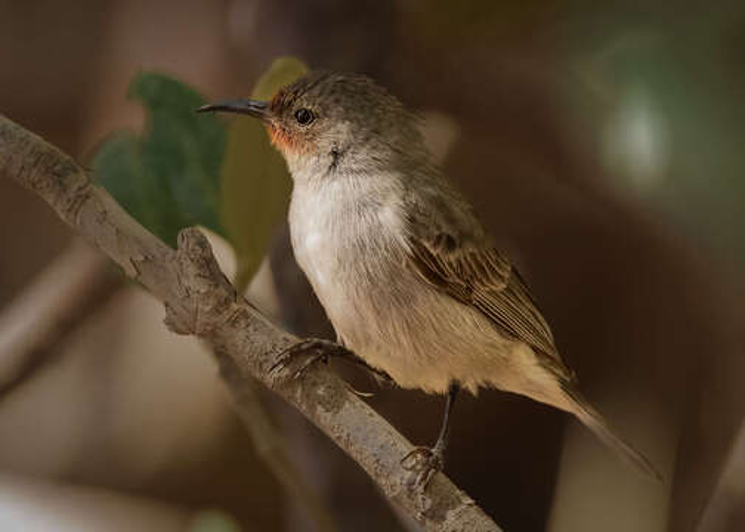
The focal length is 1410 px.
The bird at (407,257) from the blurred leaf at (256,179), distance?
3.3 cm
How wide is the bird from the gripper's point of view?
3.1 cm
